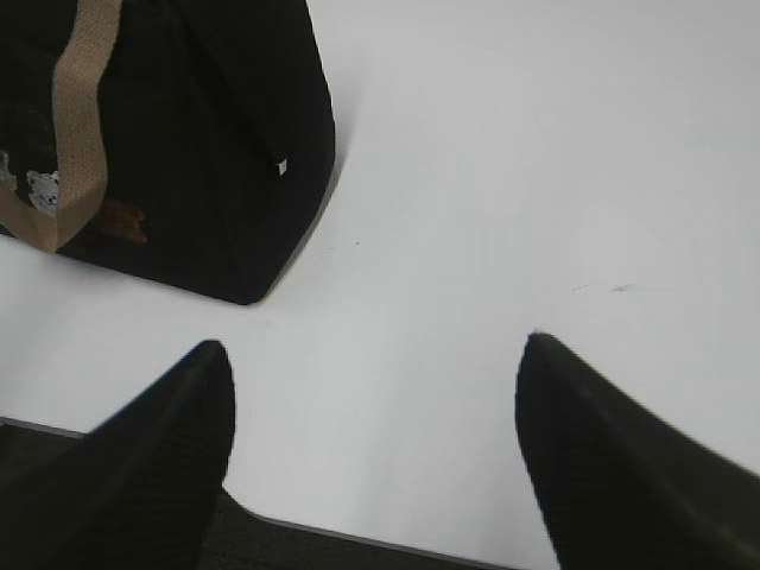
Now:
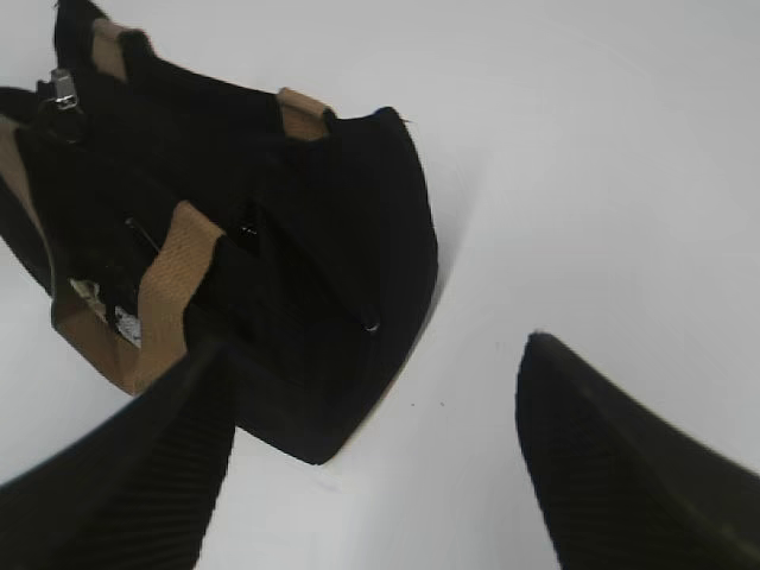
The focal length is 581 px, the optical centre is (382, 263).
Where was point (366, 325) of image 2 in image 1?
[275, 159]
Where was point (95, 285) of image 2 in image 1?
[5, 155]
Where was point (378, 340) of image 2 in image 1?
[290, 187]
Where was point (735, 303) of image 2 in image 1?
[584, 132]
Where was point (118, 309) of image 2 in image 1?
[29, 174]
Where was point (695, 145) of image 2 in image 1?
[528, 34]
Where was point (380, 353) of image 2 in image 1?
[293, 197]
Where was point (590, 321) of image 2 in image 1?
[472, 164]
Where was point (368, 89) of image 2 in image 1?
hidden
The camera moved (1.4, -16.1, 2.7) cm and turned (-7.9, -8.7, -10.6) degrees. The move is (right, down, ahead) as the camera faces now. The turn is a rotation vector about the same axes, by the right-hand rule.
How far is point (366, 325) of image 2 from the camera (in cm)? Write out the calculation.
In image 1: (275, 159)
Lens distortion: small
Without the rotation = (275, 159) rotated by (7.9, 8.7, 10.6) degrees = (391, 66)
Shift in y = 66 - 325 = -259 px
Pixels from centre = 66 - 263 = -197 px
Depth = (focal length · move down - pixels from centre · move ahead) / shift = (581 · (-16.1) - (-197) · 2.7) / (-259) = (-9354.1 - (-531.9)) / (-259) = -8822.2 / (-259) = 34.1 cm
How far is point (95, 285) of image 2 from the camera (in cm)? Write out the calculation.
In image 1: (5, 155)
Lens distortion: small
Without the rotation = (5, 155) rotated by (7.9, 8.7, 10.6) degrees = (139, 24)
Shift in y = 24 - 285 = -261 px
Pixels from centre = 24 - 263 = -239 px
Depth = (focal length · move down - pixels from centre · move ahead) / shift = (581 · (-16.1) - (-239) · 2.7) / (-261) = (-9354.1 - (-645.3)) / (-261) = -8708.8 / (-261) = 33.4 cm
